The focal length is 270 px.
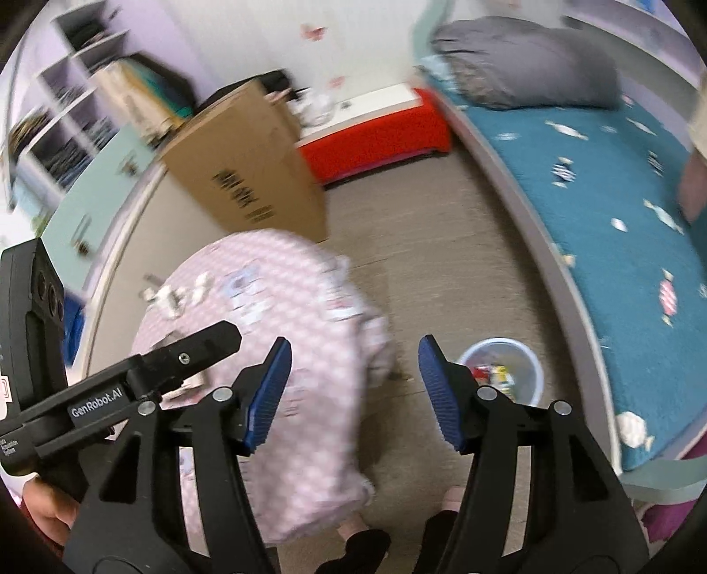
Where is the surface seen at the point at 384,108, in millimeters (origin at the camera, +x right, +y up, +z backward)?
(148, 825, -1198)

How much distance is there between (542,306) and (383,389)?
0.677 meters

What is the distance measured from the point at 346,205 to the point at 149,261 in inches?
40.93

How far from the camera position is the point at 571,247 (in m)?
0.514

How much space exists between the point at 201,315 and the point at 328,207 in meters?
1.192

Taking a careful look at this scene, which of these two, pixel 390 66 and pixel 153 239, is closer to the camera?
pixel 153 239

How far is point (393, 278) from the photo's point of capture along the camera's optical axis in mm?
1146

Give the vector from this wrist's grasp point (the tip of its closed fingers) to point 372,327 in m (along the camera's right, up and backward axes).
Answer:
(0.023, -0.041, -0.247)

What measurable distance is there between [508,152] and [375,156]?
0.793 m

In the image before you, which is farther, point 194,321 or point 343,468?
point 194,321

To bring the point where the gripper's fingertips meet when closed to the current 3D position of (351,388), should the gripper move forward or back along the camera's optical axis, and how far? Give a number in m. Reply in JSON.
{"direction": "forward", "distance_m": 0.151}

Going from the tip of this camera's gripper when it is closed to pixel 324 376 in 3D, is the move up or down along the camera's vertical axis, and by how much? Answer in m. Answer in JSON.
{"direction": "down", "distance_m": 0.082}

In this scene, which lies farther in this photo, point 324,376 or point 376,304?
point 376,304

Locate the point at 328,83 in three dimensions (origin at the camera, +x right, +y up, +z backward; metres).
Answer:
(-0.156, 1.100, -1.309)

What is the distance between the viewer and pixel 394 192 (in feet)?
4.624

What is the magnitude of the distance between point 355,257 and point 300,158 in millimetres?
566

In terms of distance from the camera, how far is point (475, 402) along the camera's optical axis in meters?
0.074

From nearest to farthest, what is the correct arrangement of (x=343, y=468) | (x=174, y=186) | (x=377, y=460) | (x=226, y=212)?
(x=343, y=468) < (x=377, y=460) < (x=174, y=186) < (x=226, y=212)

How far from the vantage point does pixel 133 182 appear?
2.690 feet

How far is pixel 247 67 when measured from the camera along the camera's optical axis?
1136 mm

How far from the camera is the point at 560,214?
1.858 ft

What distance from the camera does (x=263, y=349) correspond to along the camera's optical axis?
0.343 m

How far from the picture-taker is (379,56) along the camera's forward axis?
1180mm

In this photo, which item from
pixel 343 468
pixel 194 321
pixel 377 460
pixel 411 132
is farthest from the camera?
pixel 411 132

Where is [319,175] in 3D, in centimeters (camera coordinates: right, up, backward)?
(-19.9, 54.1, -144.8)

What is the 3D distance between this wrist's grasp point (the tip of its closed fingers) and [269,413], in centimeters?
5.9

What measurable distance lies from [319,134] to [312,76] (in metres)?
0.412
